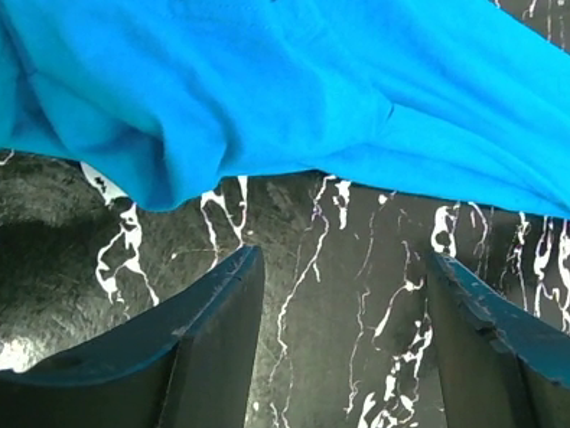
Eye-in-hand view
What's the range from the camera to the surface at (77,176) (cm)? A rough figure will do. Approximately 23cm.
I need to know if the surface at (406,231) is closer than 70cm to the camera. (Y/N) Y.
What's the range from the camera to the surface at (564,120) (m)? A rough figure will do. Approximately 0.39m.
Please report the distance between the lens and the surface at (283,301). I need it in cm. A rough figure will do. Approximately 29cm.
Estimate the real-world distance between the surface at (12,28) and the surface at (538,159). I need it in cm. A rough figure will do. Approximately 33cm.
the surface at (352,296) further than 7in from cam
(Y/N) Y.
